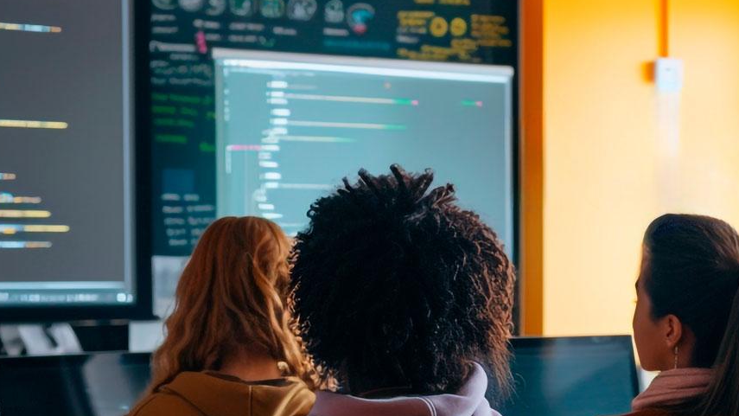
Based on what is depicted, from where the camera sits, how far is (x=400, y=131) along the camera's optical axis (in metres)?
4.94

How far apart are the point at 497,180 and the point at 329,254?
3692 mm

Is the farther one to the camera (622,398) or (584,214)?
(584,214)

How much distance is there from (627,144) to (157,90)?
1.95 meters

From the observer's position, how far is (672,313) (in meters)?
2.05

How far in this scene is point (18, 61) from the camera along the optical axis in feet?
13.7

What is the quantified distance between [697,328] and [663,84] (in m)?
3.43

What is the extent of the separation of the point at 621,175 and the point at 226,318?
10.6ft

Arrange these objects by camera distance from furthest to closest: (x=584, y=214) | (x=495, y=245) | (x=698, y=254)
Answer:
1. (x=584, y=214)
2. (x=698, y=254)
3. (x=495, y=245)

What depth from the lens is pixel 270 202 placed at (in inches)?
184

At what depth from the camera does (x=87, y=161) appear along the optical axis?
428 centimetres

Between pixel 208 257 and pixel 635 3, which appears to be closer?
pixel 208 257

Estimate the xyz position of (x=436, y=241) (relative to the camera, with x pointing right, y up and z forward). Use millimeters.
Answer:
(73, -38, 1419)

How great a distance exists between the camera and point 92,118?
4.30 metres

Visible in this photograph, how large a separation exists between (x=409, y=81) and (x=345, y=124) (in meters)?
0.33

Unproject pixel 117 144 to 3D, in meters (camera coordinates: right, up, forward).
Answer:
(-0.86, 0.22, 4.34)

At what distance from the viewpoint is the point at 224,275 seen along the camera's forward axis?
2.29 m

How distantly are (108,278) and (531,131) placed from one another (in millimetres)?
1815

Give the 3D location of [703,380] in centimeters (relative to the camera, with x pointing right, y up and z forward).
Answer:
(50, -26, 190)

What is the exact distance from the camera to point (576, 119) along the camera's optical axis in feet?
16.9

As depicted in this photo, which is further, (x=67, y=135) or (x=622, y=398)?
(x=67, y=135)

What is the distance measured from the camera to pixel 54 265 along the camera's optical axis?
13.8 ft

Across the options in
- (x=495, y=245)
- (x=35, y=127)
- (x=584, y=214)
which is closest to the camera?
(x=495, y=245)
